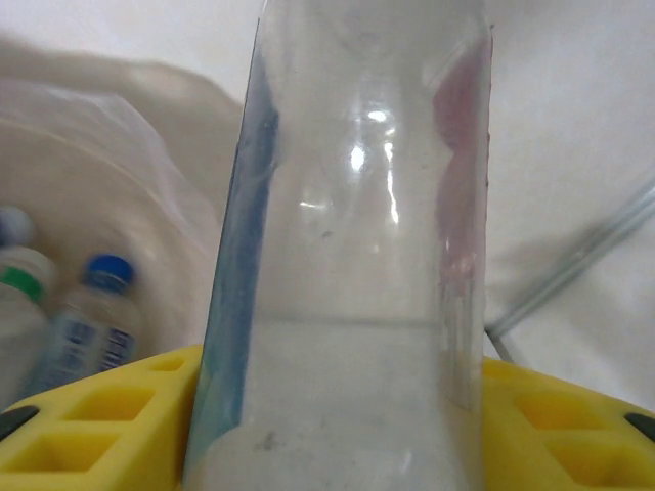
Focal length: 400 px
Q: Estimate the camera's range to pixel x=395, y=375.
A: 6.4 centimeters
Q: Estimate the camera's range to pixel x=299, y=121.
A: 8.4 centimeters
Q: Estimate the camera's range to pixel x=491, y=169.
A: 51.3 centimeters
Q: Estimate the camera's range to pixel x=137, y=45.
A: 30.7 centimeters
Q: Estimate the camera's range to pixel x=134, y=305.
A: 29.3 centimeters
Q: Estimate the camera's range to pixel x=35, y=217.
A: 29.5 centimeters
